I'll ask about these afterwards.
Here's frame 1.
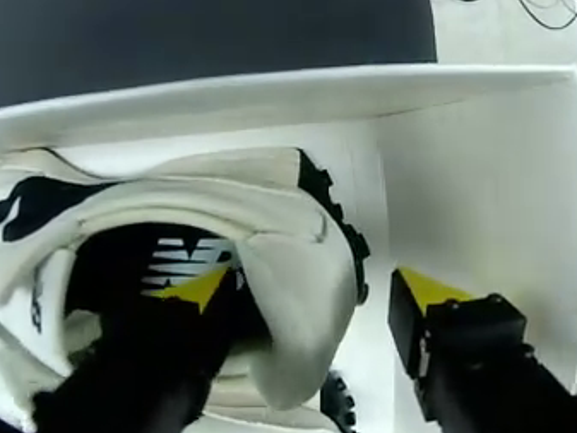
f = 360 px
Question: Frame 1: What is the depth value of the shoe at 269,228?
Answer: 10.4 centimeters

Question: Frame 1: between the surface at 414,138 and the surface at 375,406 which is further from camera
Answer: the surface at 375,406

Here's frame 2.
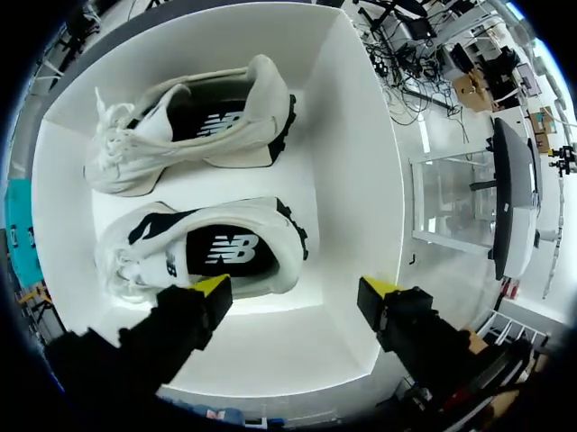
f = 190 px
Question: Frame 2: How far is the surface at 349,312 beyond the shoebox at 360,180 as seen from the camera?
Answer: 3.2 centimeters

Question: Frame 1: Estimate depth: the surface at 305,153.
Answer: 18.5 centimeters

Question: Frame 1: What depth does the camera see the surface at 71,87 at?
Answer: 18.2 centimeters

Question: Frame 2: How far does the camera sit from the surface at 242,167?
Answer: 21.5 centimeters

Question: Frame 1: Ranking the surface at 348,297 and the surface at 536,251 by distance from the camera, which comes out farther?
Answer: the surface at 348,297

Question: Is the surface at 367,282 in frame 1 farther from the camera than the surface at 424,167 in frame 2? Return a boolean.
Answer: false

